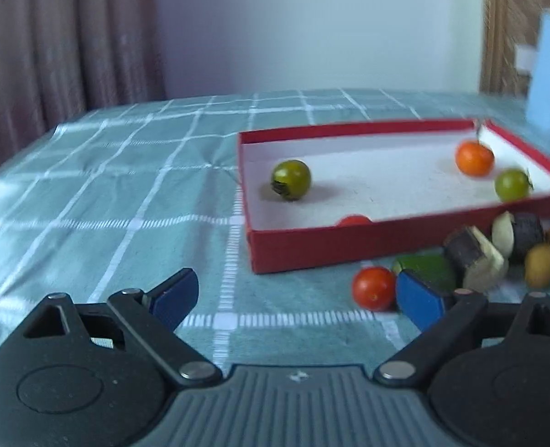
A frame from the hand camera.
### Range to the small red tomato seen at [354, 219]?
0.221 meters

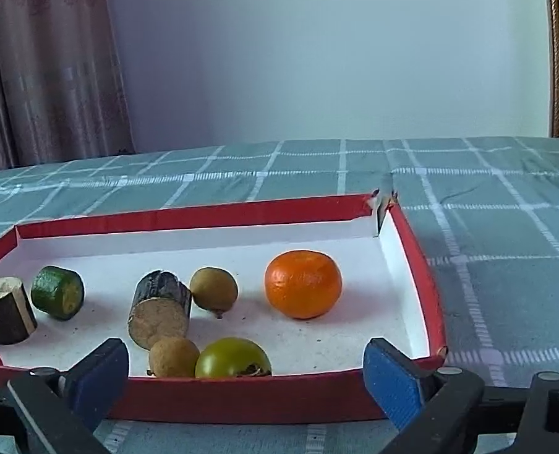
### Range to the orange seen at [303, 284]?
0.258 meters

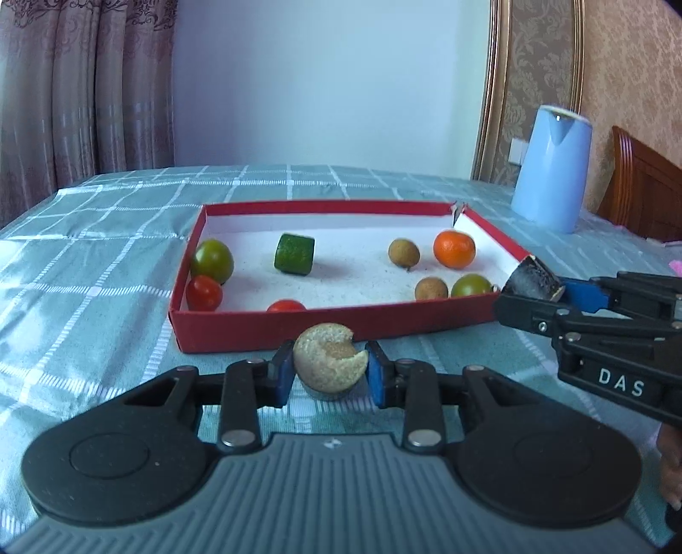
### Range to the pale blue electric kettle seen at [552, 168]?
0.457 meters

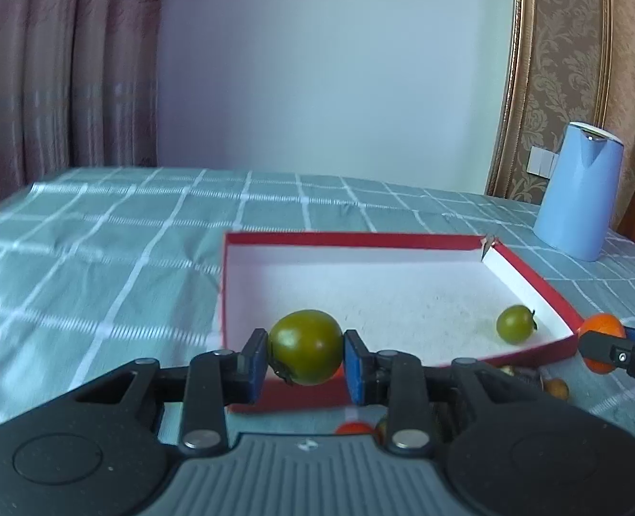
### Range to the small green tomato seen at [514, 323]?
0.269 meters

